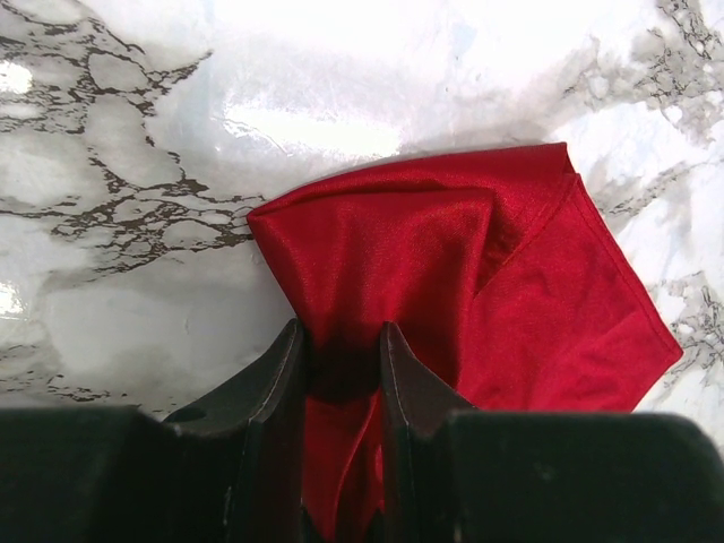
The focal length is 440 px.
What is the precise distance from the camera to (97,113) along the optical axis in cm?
10.9

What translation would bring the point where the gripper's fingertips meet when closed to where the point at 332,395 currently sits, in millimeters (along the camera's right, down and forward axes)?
(-6, 24, 11)

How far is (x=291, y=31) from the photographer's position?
122 millimetres

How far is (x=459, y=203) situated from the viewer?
0.15 metres

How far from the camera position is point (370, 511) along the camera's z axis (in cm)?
18.0

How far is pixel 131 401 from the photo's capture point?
0.14 m

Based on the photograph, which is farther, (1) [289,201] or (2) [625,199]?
(2) [625,199]

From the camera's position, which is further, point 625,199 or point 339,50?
point 625,199

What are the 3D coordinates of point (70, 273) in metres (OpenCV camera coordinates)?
(-0.079, -0.001, 0.117)

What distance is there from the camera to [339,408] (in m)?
0.16

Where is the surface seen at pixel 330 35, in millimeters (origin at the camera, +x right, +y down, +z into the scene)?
(-10, -70, 127)

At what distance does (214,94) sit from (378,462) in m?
0.14

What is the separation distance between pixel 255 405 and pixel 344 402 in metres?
0.09

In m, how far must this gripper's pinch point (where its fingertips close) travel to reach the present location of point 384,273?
0.02

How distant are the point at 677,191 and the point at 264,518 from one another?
0.25 metres

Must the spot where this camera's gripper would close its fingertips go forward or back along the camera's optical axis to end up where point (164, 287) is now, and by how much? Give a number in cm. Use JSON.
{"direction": "back", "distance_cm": 2.0}

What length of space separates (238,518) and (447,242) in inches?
4.53

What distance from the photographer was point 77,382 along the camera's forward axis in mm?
127

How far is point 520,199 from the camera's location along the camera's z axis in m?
0.16

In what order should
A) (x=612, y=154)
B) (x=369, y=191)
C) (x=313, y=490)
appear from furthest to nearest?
(x=612, y=154) → (x=313, y=490) → (x=369, y=191)

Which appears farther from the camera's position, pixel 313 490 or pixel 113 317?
pixel 313 490

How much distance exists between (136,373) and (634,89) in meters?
0.22

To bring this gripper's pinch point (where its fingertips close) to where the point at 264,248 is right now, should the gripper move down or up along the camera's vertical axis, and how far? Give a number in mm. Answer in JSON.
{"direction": "up", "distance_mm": 28}

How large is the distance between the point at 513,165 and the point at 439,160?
0.03m

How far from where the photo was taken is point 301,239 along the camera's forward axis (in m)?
0.14

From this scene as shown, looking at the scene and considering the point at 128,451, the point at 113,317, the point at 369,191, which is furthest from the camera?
the point at 369,191

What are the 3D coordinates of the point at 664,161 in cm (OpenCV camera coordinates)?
(14.5, -5.6, 21.2)
